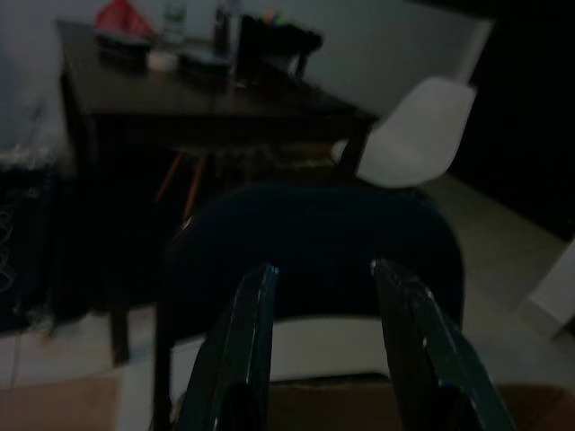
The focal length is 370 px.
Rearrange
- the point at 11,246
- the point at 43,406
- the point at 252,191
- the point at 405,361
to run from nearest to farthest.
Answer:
1. the point at 405,361
2. the point at 252,191
3. the point at 43,406
4. the point at 11,246

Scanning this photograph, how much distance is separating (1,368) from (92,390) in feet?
0.761

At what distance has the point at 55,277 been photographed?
1.047 metres

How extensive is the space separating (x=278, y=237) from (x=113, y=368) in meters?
0.751

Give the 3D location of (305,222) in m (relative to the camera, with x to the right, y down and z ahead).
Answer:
(0.015, 0.006, 0.447)

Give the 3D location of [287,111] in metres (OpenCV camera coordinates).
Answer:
(-0.012, -0.237, 0.827)

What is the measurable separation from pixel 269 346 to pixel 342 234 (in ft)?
1.257

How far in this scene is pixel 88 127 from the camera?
62.3 cm

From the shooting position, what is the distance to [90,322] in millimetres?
1020

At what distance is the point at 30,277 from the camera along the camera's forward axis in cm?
94.4

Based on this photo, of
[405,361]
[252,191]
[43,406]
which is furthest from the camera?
[43,406]

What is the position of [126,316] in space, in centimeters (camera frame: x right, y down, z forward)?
(-39.2, 23.3, 86.0)

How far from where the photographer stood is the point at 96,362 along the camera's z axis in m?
0.934

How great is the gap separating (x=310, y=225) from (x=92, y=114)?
419 millimetres

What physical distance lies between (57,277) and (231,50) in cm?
81.4

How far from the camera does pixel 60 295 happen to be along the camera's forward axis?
1.027 m

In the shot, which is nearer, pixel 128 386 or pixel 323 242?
pixel 323 242

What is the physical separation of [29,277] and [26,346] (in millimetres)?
173

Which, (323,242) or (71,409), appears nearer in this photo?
(323,242)

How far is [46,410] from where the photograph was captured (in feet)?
2.736

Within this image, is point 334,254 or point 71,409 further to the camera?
point 71,409

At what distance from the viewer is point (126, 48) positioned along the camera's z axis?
0.943 m

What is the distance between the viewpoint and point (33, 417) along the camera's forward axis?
2.685 ft
